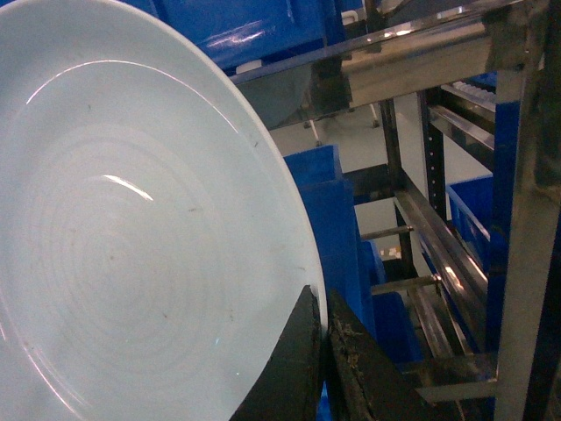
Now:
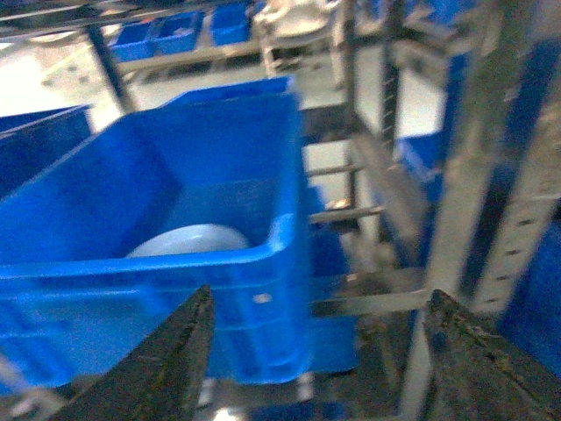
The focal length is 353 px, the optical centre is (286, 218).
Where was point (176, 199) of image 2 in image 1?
hidden
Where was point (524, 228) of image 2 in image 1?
out of view
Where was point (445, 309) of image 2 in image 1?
on the gripper
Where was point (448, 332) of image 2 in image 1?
on the gripper
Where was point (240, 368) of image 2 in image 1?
out of view
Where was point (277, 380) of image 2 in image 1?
out of view
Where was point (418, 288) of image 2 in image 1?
[489, 377]
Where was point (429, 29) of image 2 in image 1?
[464, 93]
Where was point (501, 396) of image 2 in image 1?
on the gripper
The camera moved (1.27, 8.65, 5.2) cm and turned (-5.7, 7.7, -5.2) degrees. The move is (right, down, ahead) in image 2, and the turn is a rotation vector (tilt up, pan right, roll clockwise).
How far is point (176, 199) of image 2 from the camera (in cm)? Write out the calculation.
In image 1: hidden, so can't triangulate
Depth ≈ 68.7 cm
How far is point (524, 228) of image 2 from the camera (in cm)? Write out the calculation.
In image 1: out of view, so can't triangulate
Depth ≈ 39.4 cm
